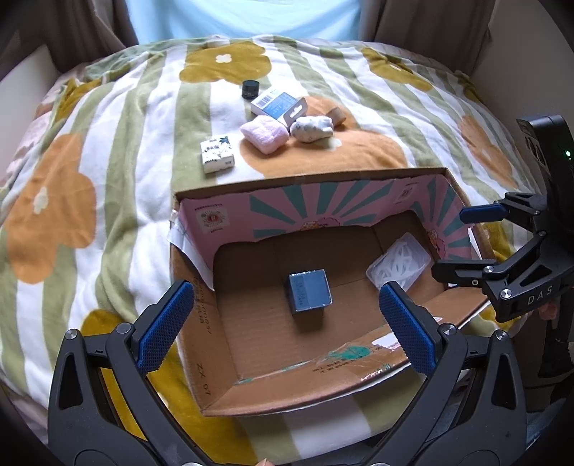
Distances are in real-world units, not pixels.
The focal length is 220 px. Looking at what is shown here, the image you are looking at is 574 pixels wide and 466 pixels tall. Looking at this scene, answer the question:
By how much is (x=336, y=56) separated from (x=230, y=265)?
651 millimetres

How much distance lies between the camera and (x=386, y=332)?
0.197 meters

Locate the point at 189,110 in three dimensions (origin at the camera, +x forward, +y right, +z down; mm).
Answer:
(367, -192, -242)

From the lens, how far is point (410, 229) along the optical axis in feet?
0.955

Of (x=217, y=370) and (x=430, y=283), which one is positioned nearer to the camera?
(x=217, y=370)

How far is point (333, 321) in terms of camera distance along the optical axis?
8.94 inches

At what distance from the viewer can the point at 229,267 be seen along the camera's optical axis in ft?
0.818

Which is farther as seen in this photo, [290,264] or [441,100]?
[441,100]

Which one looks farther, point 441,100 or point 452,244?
point 441,100

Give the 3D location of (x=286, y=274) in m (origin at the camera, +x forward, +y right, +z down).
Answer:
(0.250, 0.001, 0.051)

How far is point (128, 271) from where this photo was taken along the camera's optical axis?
234mm

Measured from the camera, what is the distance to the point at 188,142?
345mm

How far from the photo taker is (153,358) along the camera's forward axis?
0.214 ft

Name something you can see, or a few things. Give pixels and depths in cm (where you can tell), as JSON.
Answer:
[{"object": "striped flowered blanket", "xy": [107, 161], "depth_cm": 28.3}, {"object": "open cardboard box", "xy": [356, 383]}, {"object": "pale blue panel", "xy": [243, 18]}, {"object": "tissue pack", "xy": [217, 153], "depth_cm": 31.1}, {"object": "small blue box", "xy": [310, 290], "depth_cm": 22.0}]

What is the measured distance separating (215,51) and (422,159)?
60.7 cm

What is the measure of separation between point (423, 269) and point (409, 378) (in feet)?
0.493

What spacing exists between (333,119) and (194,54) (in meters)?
0.464

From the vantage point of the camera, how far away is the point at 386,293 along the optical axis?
0.102 metres
